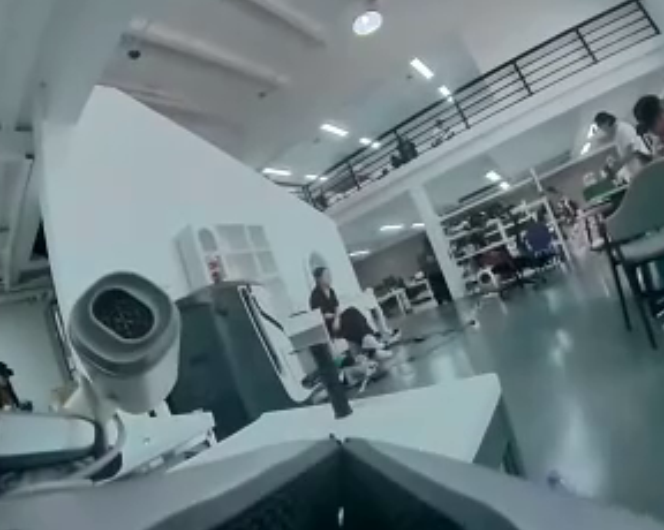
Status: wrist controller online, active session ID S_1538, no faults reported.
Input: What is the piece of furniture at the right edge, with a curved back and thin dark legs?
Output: A chair
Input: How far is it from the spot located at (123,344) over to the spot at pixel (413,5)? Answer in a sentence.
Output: It's about 26 ft.
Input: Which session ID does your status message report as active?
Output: S_1538
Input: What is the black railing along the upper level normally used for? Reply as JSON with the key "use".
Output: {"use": "keeping people from falling off the upper level"}
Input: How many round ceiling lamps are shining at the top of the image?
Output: There is one round ceiling lamp shining at the top.
